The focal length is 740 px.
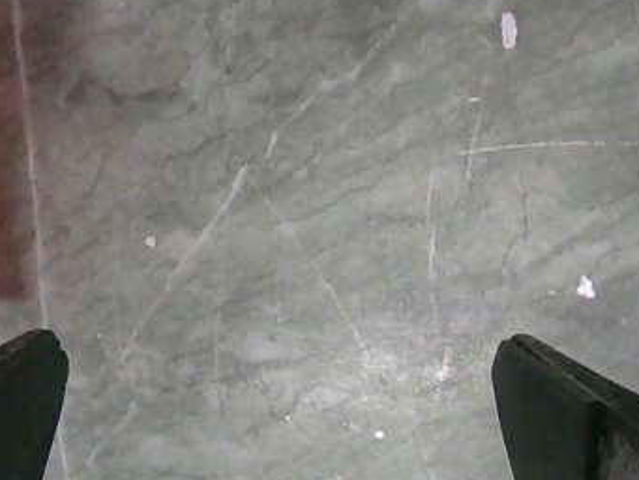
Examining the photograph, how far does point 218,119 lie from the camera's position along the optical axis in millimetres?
216

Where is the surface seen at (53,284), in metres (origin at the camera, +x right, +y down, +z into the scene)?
(-0.097, 0.016, 0.266)

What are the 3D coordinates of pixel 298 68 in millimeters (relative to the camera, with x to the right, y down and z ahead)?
(-6, -46, 201)

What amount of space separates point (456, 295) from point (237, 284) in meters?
0.07

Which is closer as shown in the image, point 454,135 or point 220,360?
point 454,135

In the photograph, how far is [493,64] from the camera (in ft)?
0.59

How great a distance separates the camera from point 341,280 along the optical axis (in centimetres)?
21.7

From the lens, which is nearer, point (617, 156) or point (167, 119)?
point (617, 156)

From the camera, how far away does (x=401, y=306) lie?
0.21 metres

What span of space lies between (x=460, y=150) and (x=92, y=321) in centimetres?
14.8

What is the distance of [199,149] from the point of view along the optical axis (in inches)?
8.74

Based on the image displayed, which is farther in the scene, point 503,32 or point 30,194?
point 30,194

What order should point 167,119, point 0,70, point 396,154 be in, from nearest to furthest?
1. point 396,154
2. point 167,119
3. point 0,70

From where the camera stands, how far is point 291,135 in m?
0.21

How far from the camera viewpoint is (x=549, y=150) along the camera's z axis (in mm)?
181

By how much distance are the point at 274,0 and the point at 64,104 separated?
0.08 metres

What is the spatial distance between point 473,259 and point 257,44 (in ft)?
0.27

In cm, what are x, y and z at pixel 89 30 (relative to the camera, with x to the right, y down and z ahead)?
(-7.0, -6.4, 22.4)

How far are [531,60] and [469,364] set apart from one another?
0.277ft

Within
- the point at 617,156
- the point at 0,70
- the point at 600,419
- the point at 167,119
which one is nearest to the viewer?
the point at 600,419

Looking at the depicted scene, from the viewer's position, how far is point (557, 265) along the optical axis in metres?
0.19

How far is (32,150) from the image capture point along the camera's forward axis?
0.817ft

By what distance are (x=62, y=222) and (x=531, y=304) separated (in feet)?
0.52
